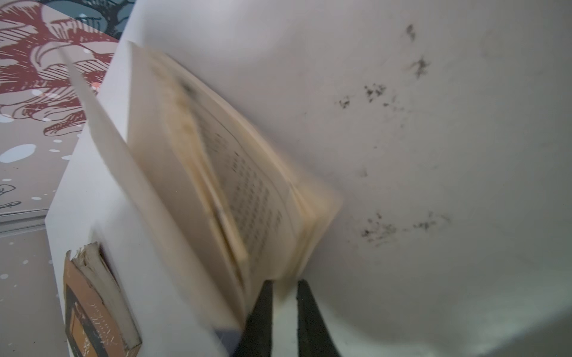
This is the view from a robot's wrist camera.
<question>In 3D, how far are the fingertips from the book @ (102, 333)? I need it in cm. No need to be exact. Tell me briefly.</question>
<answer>It's 31 cm.</answer>
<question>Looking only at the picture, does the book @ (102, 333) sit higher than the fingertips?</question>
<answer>No.</answer>
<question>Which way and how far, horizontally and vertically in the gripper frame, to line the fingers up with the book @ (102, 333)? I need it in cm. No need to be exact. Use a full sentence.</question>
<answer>It's 23 cm left and 19 cm down in the gripper's frame.</answer>
